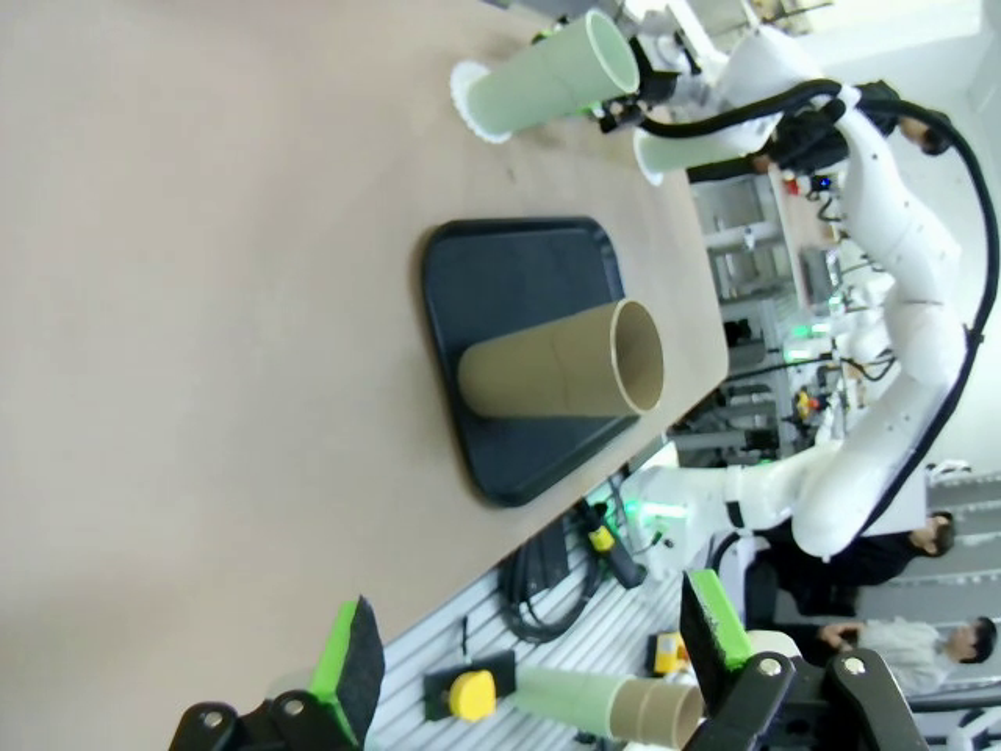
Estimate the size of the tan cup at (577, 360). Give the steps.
Physical span ≈ 16.8 cm
Opposite edges: (459, 366), (662, 356)
Span in the image = √((662 − 459)² + (366 − 356)²) = 203 px
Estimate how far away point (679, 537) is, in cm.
94.9
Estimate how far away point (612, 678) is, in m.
0.635
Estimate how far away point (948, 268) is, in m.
0.482
